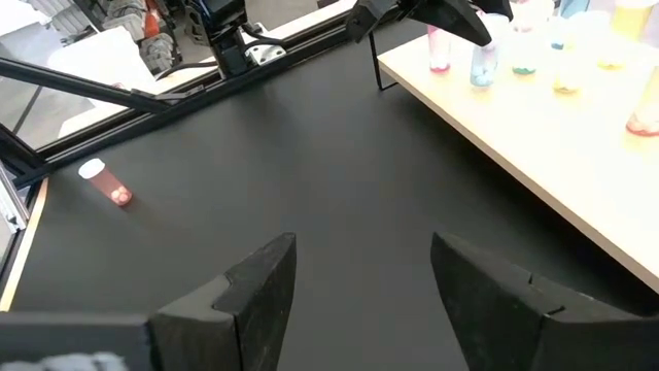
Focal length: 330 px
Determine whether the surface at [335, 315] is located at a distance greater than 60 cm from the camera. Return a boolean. False
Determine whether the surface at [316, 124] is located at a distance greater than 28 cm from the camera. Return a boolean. True
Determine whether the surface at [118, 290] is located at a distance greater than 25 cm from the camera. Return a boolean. True
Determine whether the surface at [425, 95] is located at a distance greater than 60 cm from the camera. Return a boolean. False
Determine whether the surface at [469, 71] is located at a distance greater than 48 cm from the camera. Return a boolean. False
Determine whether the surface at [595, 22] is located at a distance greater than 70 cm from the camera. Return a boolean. False
